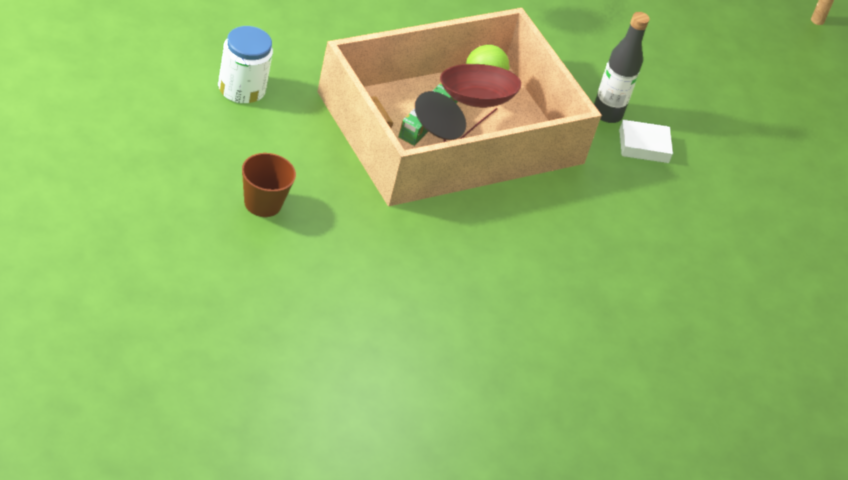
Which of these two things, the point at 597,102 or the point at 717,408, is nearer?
the point at 717,408

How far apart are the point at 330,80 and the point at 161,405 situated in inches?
30.22

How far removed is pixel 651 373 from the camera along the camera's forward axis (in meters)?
3.175

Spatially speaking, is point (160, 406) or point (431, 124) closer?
point (160, 406)

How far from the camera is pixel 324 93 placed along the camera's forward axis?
3.470 m

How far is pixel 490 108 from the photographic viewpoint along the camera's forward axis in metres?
3.552

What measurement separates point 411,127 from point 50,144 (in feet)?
2.056

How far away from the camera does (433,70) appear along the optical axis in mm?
3581

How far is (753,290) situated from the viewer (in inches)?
132.18

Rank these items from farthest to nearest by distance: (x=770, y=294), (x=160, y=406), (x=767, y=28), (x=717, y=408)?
(x=767, y=28), (x=770, y=294), (x=717, y=408), (x=160, y=406)

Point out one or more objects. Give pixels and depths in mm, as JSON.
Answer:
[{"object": "jar", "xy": [245, 64], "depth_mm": 3364}, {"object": "box", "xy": [645, 141], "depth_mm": 3536}]

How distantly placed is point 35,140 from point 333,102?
53.0cm

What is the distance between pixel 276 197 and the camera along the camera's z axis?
3.209m

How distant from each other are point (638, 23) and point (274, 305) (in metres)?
0.856

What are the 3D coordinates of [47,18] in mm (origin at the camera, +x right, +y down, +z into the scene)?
(-680, -400, 3494)

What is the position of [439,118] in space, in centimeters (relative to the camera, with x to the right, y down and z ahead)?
(2.7, -21.6, 343.4)

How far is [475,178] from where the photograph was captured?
338.3cm

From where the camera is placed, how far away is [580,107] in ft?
11.321
